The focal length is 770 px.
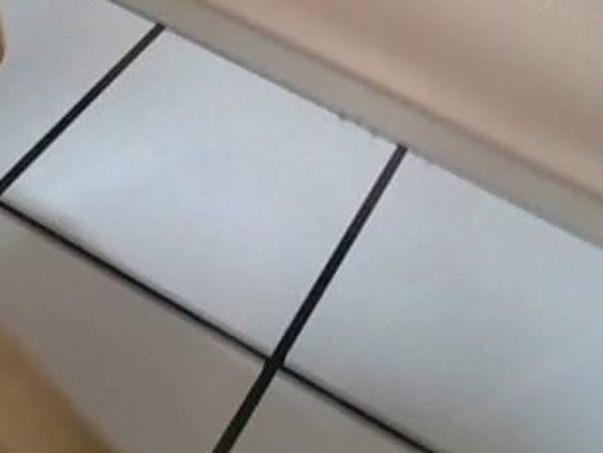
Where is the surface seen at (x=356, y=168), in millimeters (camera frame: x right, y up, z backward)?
(18, 19, -265)

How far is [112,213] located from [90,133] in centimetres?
3.3

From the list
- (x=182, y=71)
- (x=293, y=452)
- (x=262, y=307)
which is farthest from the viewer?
(x=182, y=71)

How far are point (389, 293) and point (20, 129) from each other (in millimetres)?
129

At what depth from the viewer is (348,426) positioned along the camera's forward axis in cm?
21.1

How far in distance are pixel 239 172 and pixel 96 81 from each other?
6.1 centimetres

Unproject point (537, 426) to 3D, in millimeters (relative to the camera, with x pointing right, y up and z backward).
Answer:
(66, -57, -224)

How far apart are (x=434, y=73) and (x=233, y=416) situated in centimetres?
15.2

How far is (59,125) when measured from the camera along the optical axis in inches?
9.83

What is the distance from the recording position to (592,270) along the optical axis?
10.30 inches

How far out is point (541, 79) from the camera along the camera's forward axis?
27.7cm

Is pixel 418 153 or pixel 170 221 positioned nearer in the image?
pixel 170 221

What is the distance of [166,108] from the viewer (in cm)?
26.3

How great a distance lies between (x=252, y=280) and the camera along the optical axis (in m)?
0.23

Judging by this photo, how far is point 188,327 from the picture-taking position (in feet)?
0.71

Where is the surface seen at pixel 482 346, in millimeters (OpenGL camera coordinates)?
(53, -36, -235)

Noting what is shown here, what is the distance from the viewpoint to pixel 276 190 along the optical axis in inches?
9.94

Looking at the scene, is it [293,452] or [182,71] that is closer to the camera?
[293,452]

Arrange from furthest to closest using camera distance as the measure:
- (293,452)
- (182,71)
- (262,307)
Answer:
1. (182,71)
2. (262,307)
3. (293,452)

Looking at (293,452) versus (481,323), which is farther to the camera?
(481,323)

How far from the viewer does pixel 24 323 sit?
0.21 meters

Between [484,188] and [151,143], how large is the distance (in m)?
0.12

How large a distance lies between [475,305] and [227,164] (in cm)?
9.0
